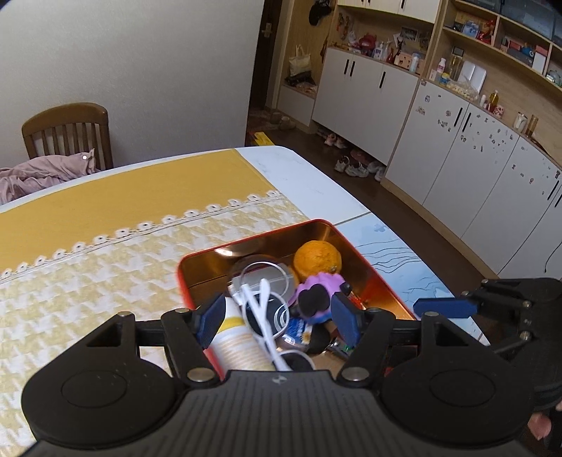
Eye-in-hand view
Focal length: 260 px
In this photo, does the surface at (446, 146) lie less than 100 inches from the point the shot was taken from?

Yes.

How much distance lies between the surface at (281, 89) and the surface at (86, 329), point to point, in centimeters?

Around 311 centimeters.

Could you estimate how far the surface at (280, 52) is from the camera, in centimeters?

Around 245 centimeters.

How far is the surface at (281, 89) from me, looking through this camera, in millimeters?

Around 2745 millimeters.

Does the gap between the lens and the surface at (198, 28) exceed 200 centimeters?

No.

